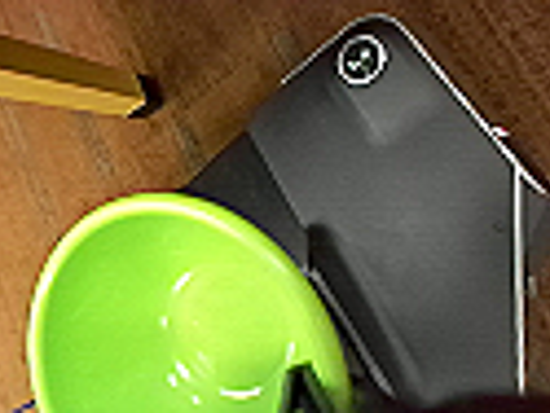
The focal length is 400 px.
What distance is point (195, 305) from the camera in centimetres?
16.5

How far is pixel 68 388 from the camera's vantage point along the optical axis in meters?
0.143

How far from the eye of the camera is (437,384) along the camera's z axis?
1.340 ft

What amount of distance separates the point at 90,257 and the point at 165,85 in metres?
0.877

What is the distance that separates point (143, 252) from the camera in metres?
0.152

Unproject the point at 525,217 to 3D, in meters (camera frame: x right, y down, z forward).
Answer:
(0.234, 0.010, 0.381)

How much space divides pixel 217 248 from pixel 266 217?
394 millimetres

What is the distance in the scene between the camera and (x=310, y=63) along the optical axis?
0.487 metres

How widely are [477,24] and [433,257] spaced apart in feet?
1.392

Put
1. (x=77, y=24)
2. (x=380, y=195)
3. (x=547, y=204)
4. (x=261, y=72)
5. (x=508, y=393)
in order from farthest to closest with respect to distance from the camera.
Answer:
(x=77, y=24) > (x=261, y=72) > (x=380, y=195) > (x=547, y=204) > (x=508, y=393)

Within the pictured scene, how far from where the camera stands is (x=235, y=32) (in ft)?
2.742

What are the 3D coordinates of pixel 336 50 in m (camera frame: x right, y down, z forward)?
(0.072, -0.184, 0.470)

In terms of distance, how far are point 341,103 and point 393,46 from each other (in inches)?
3.17

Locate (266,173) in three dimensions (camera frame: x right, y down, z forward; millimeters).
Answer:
(-13, -46, 558)

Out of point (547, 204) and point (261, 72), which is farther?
point (261, 72)

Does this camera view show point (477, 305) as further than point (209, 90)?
No

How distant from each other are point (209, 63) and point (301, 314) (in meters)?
0.828

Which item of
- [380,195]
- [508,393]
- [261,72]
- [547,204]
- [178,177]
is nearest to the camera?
[508,393]

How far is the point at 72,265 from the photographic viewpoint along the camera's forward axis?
0.462 feet

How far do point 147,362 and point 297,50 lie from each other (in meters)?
0.726

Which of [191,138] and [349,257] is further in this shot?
[191,138]

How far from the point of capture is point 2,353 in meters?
1.445

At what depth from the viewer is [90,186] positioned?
3.648 ft
